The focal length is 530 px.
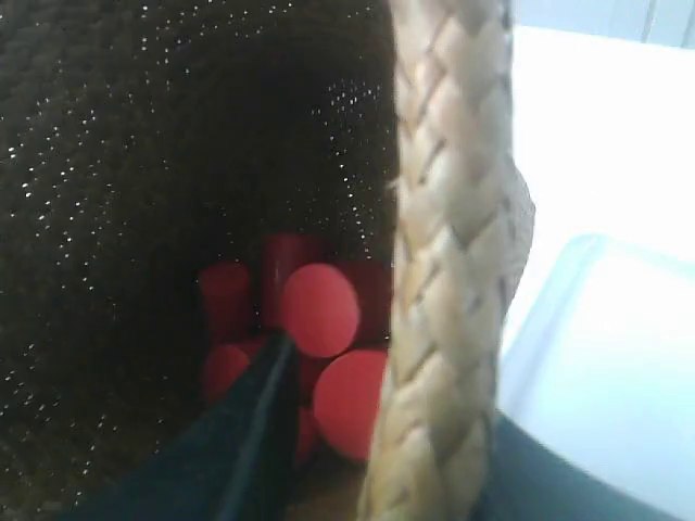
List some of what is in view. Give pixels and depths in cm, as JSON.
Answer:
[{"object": "tray", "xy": [608, 358], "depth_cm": 36.3}]

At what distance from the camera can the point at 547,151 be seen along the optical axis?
0.490 m

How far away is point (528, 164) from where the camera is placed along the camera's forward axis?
0.481 m

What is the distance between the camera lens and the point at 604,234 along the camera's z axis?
0.423 metres

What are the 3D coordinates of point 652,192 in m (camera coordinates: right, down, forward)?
(0.250, -0.037, 0.442)

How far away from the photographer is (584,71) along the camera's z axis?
55.1 cm

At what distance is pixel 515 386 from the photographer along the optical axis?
0.363m

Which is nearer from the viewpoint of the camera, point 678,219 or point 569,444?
point 569,444

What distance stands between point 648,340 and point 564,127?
0.731 ft

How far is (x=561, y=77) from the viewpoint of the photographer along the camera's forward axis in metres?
0.551

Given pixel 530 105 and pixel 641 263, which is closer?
pixel 641 263

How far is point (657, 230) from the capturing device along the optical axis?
419 millimetres

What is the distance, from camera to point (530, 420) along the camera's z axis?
348 mm

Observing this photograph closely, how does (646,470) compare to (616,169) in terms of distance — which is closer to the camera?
(646,470)

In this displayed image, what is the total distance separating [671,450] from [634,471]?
0.086 feet

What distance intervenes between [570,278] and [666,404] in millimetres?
104

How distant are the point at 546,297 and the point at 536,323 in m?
0.024

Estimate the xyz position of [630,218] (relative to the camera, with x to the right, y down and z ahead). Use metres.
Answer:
(0.225, -0.016, 0.429)
